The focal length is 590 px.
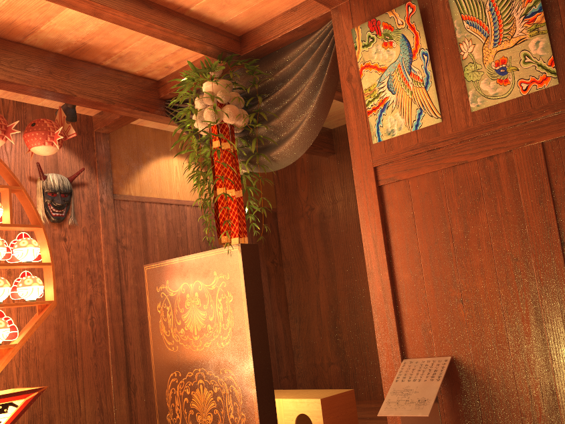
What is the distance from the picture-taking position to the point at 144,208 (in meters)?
4.85

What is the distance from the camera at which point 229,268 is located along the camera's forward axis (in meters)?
3.27

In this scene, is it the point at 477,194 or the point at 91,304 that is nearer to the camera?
the point at 477,194

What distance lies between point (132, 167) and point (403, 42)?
2739mm

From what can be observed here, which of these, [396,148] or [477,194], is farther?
[396,148]

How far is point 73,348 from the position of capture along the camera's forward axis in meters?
4.16

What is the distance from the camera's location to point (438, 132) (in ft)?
8.88

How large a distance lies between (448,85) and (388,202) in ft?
2.03

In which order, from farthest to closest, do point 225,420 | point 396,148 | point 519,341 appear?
point 225,420 → point 396,148 → point 519,341

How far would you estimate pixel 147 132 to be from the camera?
5.03 meters

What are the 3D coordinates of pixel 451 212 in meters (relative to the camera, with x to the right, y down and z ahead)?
(0.77, 0.00, 2.67)

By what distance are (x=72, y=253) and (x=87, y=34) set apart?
63.8 inches

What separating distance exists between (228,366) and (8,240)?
5.95ft

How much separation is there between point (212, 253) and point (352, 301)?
7.75ft

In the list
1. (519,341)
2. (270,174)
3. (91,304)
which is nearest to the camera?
(519,341)

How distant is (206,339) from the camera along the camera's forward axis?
131 inches

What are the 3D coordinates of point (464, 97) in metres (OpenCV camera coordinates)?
(0.82, -0.52, 2.63)

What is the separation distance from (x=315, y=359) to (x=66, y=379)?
7.82 ft

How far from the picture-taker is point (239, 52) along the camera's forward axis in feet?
11.8

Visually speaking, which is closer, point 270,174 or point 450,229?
point 450,229

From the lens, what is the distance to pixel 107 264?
176 inches

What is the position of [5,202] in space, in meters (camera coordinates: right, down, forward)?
(-1.57, -0.05, 3.44)

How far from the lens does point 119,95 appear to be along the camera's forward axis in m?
3.88
